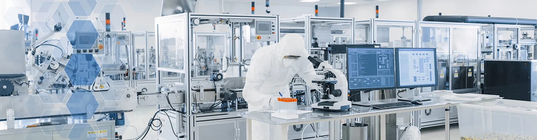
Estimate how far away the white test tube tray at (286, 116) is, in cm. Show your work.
Endpoints: (270, 115), (298, 117)
Actual span: about 16.0 cm
Span in pixels = sqrt((298 - 270)^2 + (117 - 115)^2) = 28 px
Focal length: about 440 px
Depth = focal length * actual span / span in pixels = 440 * 16.0 / 28 = 251.4 cm
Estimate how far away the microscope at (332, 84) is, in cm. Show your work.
Endpoints: (315, 56), (315, 110)
Actual span: about 34.3 cm
Span in pixels = 110 - 56 = 54 px
Depth = focal length * actual span / span in pixels = 440 * 34.3 / 54 = 279.5 cm
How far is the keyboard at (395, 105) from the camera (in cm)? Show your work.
Endpoints: (372, 107), (411, 103)
Actual span: about 27.0 cm
Span in pixels = sqrt((411 - 372)^2 + (107 - 103)^2) = 39 px
Depth = focal length * actual span / span in pixels = 440 * 27.0 / 39 = 304.6 cm
